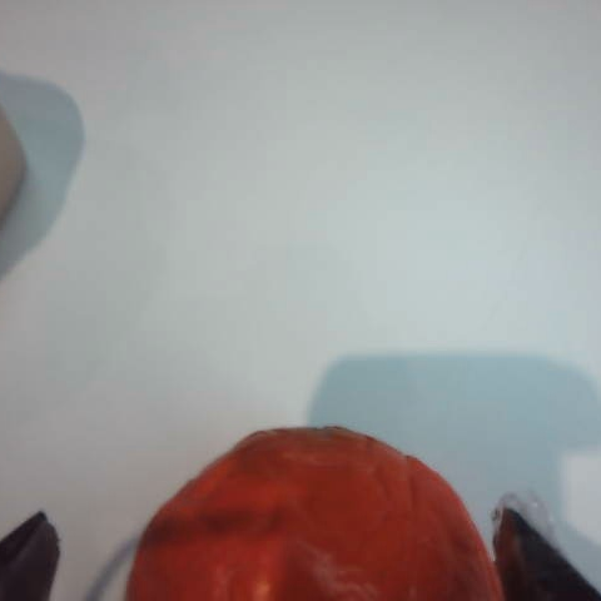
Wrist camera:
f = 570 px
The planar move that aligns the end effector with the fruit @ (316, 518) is 0.6 centimetres right and 0.2 centimetres up.
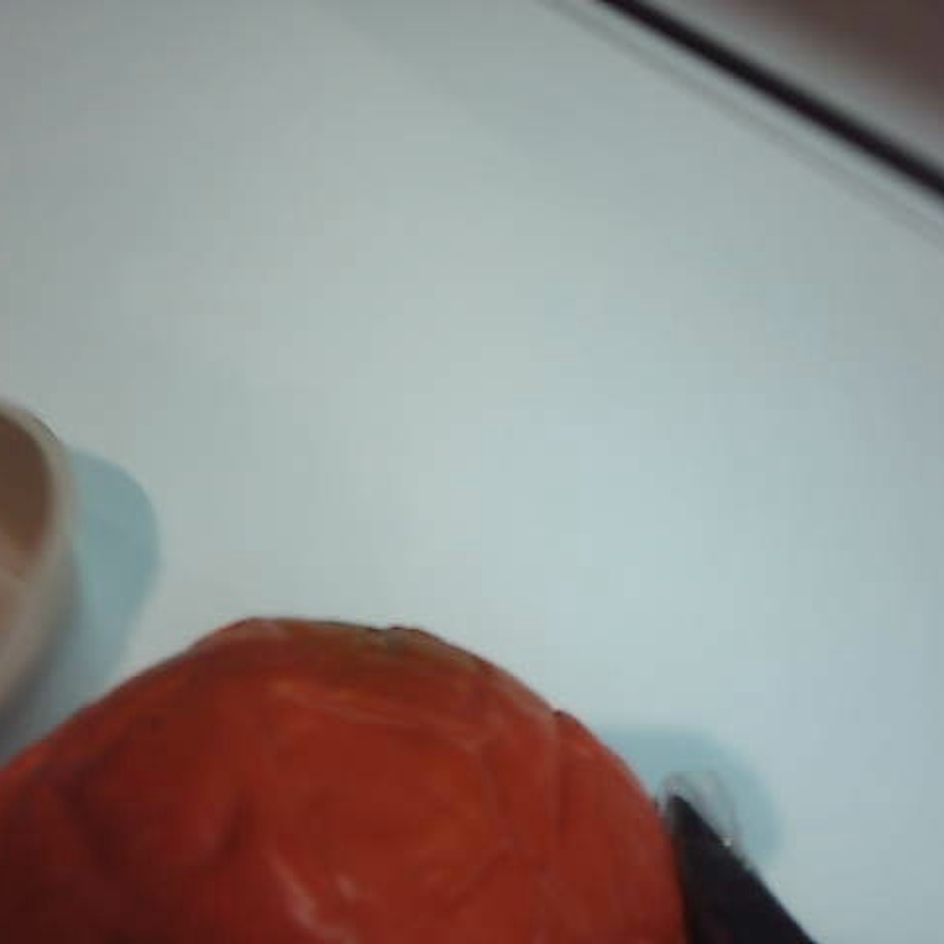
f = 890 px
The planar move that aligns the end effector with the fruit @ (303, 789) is 0.0 centimetres left and 2.5 centimetres up.
